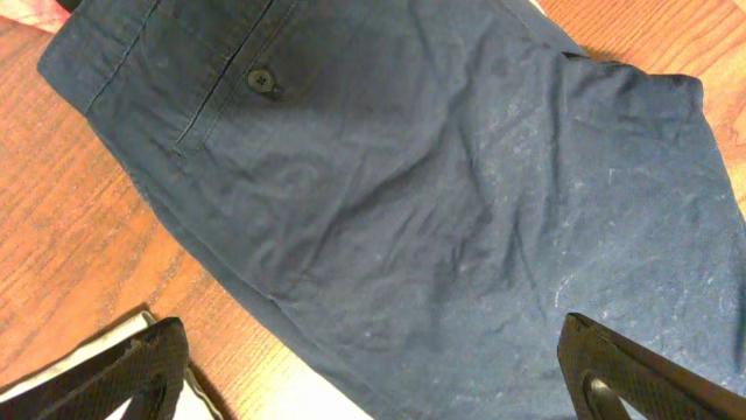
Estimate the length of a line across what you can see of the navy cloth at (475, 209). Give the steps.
Real size: about 39.8 cm
Edge pixels: (154, 209), (738, 209)
Size in pixels = 738 - 154 = 584 px
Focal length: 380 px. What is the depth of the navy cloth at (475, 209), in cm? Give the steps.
Depth = focal length * real size / size in pixels = 380 * 39.8 / 584 = 25.9 cm
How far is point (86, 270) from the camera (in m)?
0.252
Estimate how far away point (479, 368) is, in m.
0.261
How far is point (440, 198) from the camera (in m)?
0.249
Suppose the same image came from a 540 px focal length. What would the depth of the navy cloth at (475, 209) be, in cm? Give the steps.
Depth = focal length * real size / size in pixels = 540 * 39.8 / 584 = 36.8 cm
